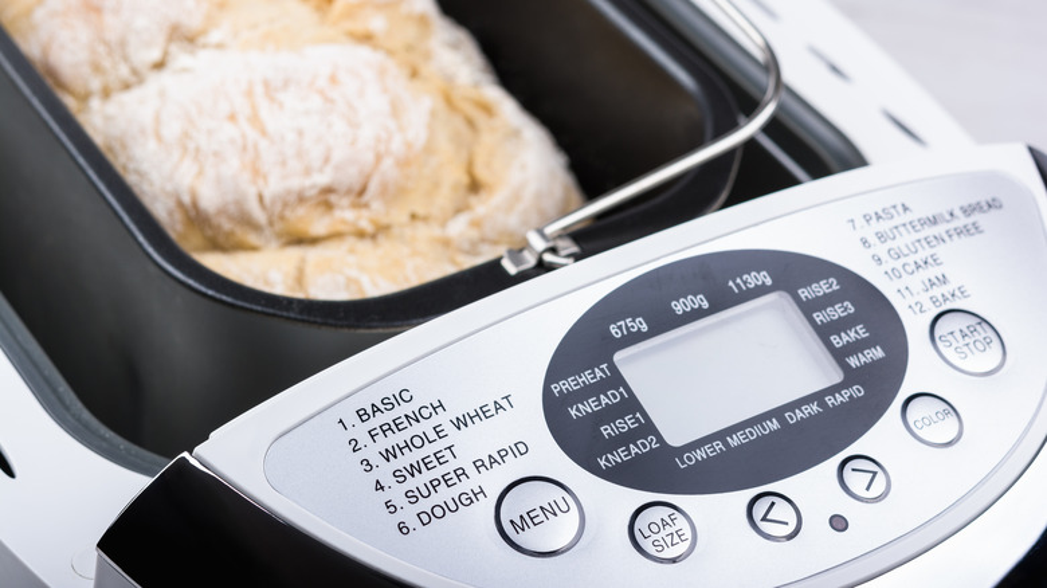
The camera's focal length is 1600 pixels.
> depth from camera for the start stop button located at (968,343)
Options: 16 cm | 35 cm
35 cm
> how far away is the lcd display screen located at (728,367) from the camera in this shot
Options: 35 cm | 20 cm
35 cm
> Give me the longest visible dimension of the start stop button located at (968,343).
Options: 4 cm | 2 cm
2 cm
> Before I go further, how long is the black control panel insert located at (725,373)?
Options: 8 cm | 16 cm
8 cm
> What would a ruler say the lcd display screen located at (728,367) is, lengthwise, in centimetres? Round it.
4 cm.
